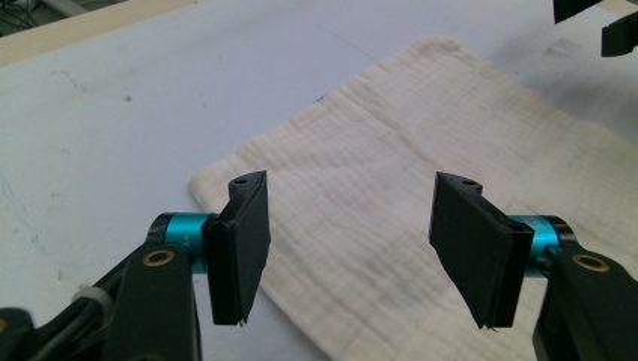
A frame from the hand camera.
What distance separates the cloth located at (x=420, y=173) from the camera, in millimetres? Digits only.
233
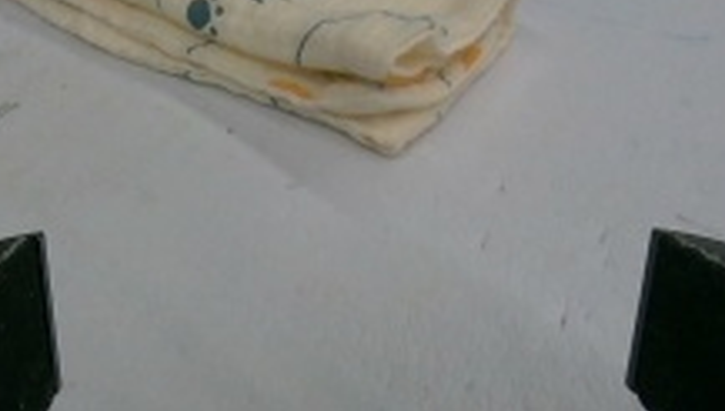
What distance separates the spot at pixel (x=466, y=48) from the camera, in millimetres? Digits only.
218
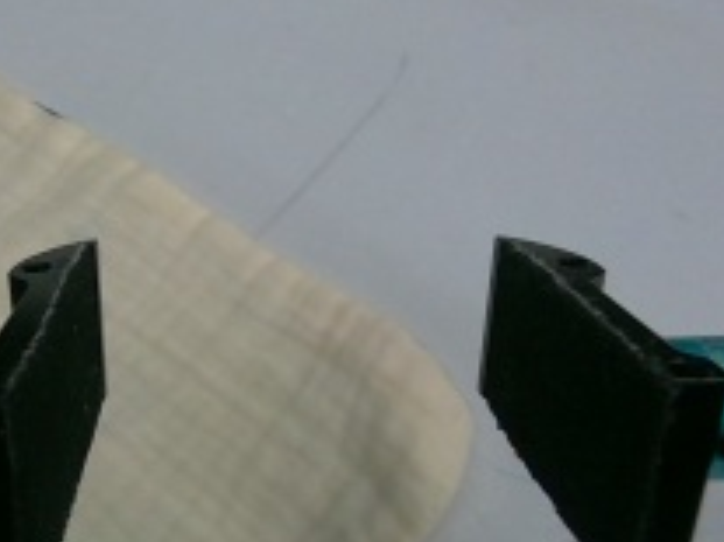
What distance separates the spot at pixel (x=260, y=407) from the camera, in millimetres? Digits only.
181
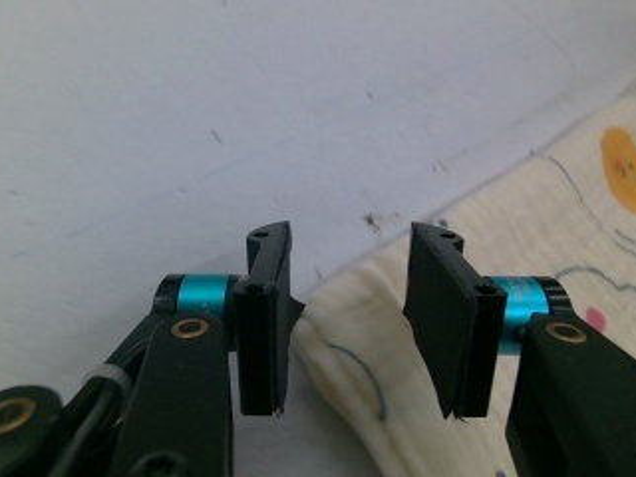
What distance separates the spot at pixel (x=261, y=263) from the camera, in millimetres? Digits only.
80
